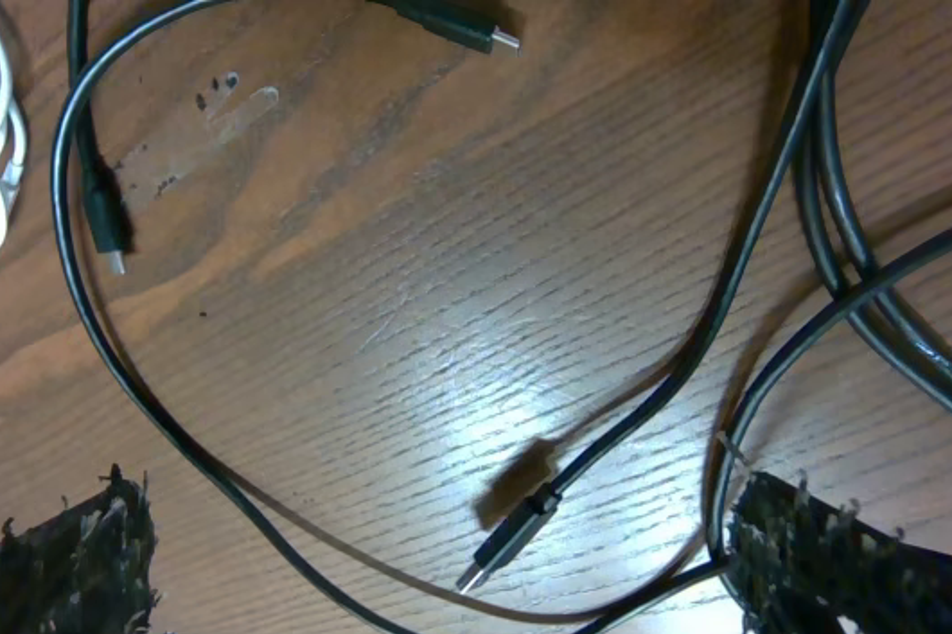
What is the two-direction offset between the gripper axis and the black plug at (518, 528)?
Go 2.7 centimetres right and 6.3 centimetres down.
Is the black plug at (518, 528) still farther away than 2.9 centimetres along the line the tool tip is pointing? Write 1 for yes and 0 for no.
1
